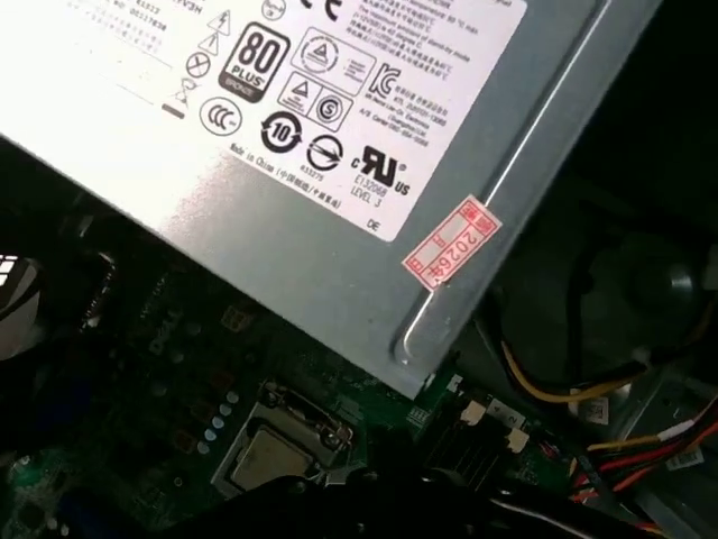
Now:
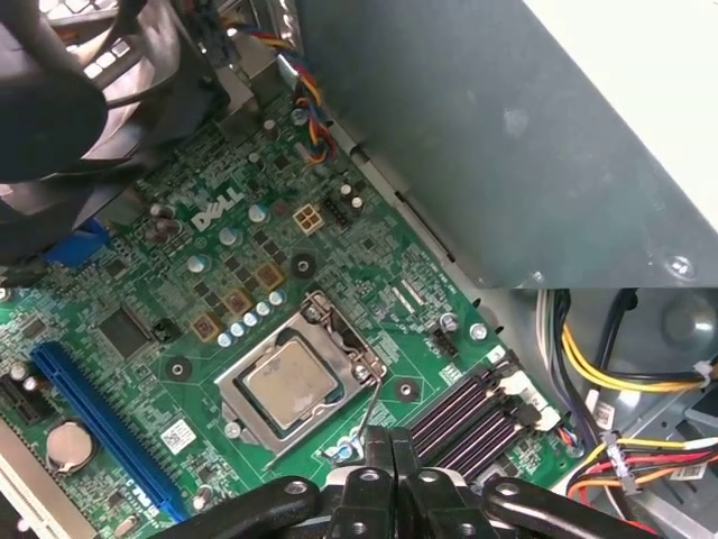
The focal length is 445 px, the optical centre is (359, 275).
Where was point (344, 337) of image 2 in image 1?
[305, 411]
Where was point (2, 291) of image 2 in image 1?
[27, 457]
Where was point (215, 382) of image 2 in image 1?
[211, 483]
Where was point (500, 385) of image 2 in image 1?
[461, 418]
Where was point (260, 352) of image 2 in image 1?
[237, 447]
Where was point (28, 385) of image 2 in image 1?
[64, 532]
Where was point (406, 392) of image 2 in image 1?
hidden
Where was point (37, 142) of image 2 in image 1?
out of view
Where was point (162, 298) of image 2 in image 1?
[147, 422]
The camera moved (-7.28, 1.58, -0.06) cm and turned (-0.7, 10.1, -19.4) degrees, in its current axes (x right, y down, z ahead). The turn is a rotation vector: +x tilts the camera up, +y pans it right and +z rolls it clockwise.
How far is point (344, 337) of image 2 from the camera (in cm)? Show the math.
Match in image 1: (305, 411)
Lens distortion: small
Without the rotation = (305, 411) rotated by (0.7, -10.1, 19.4) degrees = (181, 371)
Parallax in x = 181 - 344 = -163 px
Pixels from centre = 181 - 359 = -178 px
Depth = (focal length · move right - pixels from centre · move ahead) / parallax = (445 · (-7.28) - (-178) · (-0.06)) / (-163) = (-3239.6 - 10.68) / (-163) = -3250.28 / (-163) = 19.9 cm
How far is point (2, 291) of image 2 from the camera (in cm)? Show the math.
Match in image 1: (27, 457)
Lens distortion: small
Without the rotation = (27, 457) rotated by (0.7, -10.1, 19.4) degrees = (-165, 327)
Parallax in x = -165 - 2 = -167 px
Pixels from centre = -165 - 359 = -524 px
Depth = (focal length · move right - pixels from centre · move ahead) / parallax = (445 · (-7.28) - (-524) · (-0.06)) / (-167) = (-3239.6 - 31.44) / (-167) = -3271.04 / (-167) = 19.6 cm
